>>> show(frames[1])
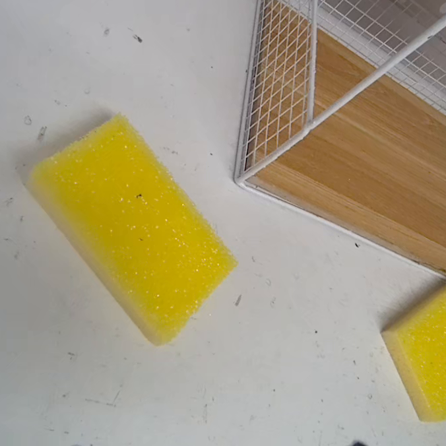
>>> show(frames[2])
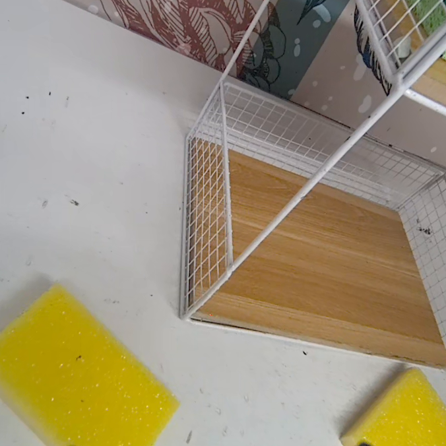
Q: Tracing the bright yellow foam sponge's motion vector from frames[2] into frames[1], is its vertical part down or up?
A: Up.
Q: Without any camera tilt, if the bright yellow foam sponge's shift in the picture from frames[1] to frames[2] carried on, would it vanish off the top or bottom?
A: Bottom.
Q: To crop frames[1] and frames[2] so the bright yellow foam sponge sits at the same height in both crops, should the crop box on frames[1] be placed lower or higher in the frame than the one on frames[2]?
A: Higher.
